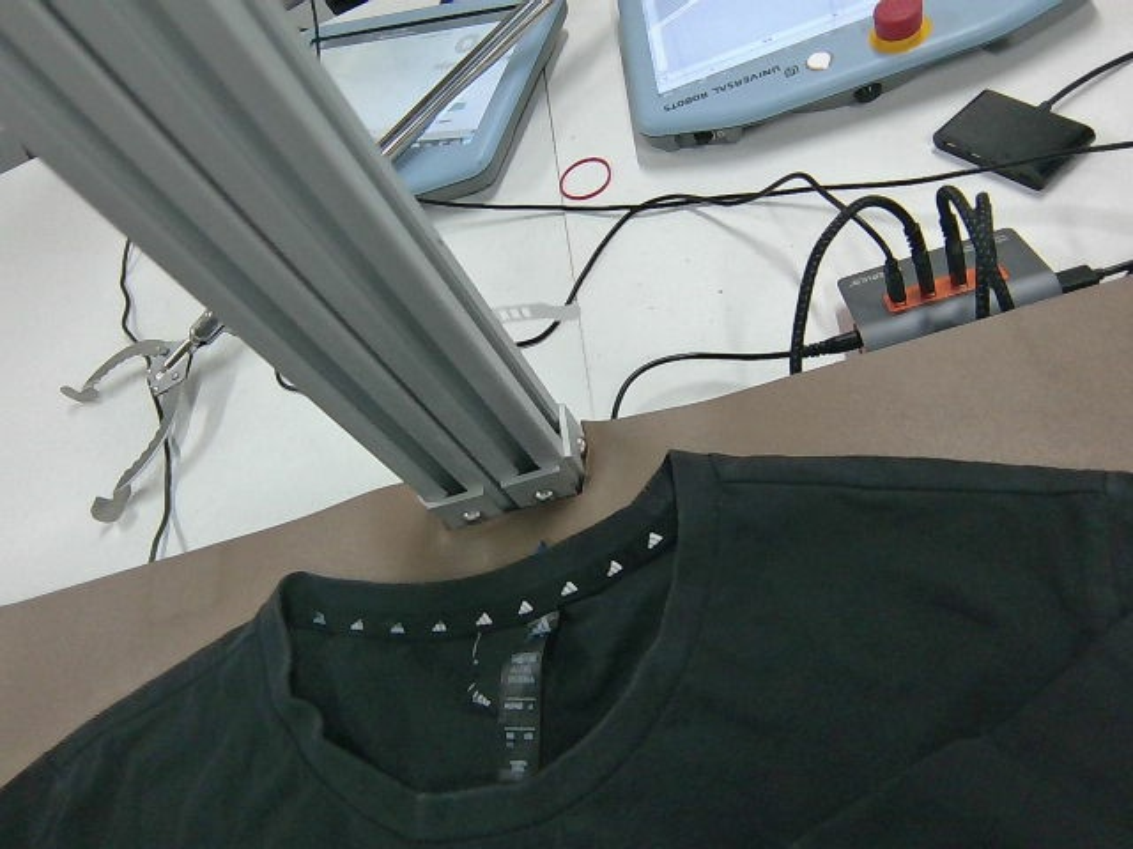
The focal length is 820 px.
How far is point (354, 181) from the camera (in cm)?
20.4
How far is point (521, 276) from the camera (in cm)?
58.1
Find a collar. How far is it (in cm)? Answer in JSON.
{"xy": [531, 598], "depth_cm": 31.8}
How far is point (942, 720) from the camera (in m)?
0.251
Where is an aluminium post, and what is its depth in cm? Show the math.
Pixel: (356, 299)
Endpoints: (221, 321), (376, 149)
Apparent size = sqrt((376 - 221)**2 + (321 - 149)**2) = 232 px
Actual size ~ 6.5 cm
Depth = focal length * actual size / apparent size = 820 * 6.5 / 232 = 23.0 cm
